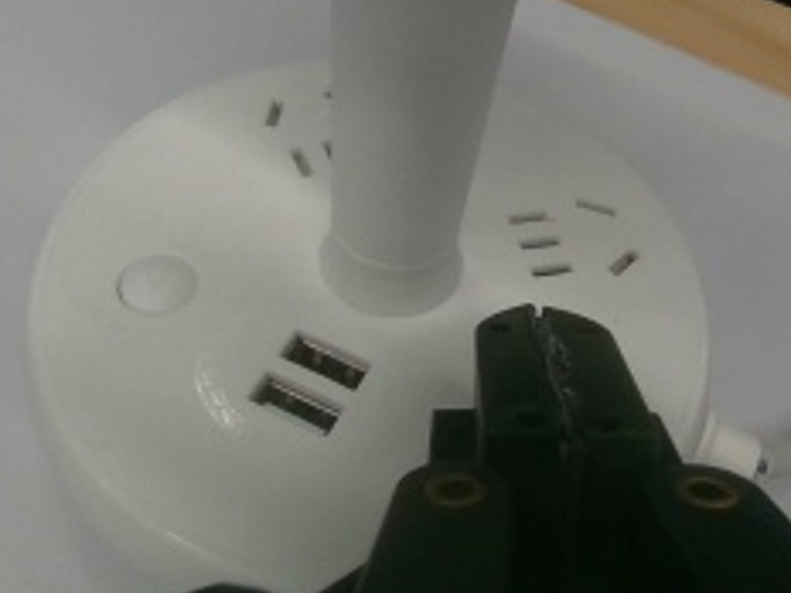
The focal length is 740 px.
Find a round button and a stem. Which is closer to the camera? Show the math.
Round button: at (158, 284), depth ≈ 11.9 cm
Stem: at (414, 97), depth ≈ 7.6 cm
Depths: 7.6 < 11.9
Answer: stem
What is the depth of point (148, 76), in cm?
18.8
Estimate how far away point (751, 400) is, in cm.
16.2
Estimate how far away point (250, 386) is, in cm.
11.1
